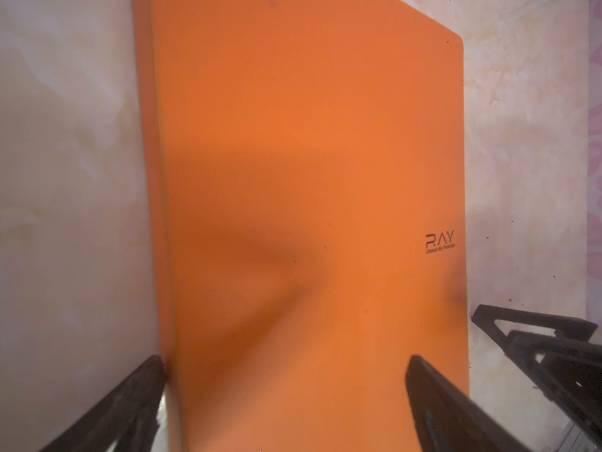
distance from camera to the cover at <302, 176>? Tell me briefly. -> Estimated at 11.9 cm.
distance from camera to the spot at pixel <572, 159>? Tell me briefly. -> Estimated at 43.8 cm.
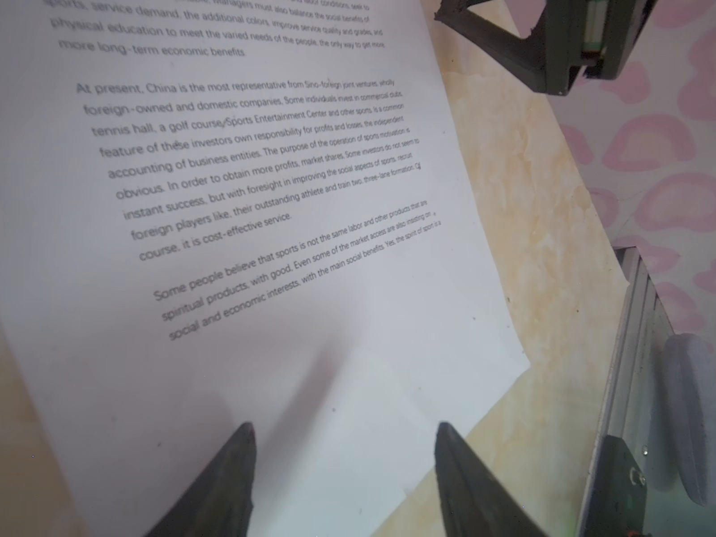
distance from camera to the table at <529, 209>? Tell me briefly. -> Estimated at 23.4 cm.
distance from camera to the loose printed sheet at <203, 186>? Tell me briefly. -> Estimated at 10.3 cm.
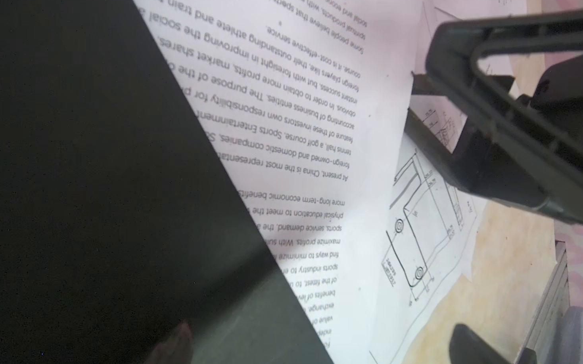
distance from camera to the printed sheet at <296, 115>? Tell me briefly. -> Estimated at 12.1 cm.
distance from camera to the drawing sheet at <420, 238>? Tell me briefly. -> Estimated at 17.6 cm.
